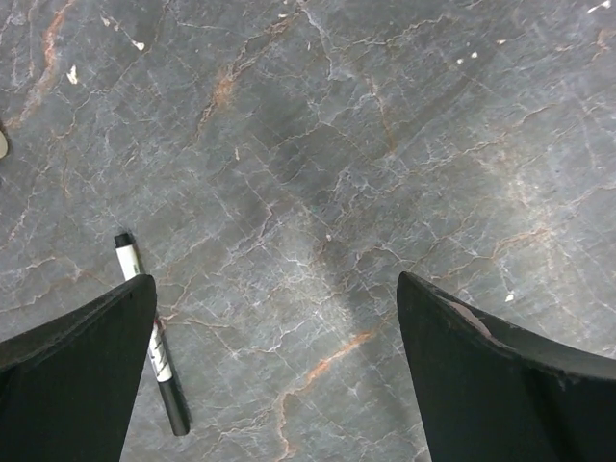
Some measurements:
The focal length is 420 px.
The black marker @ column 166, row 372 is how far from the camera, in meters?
0.274
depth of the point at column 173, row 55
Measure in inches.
9.2
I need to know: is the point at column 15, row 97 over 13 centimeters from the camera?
Yes
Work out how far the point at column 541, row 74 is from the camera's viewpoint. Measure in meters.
0.216
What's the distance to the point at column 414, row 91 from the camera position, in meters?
0.224
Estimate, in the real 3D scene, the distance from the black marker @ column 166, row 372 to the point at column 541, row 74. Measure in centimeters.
28.1
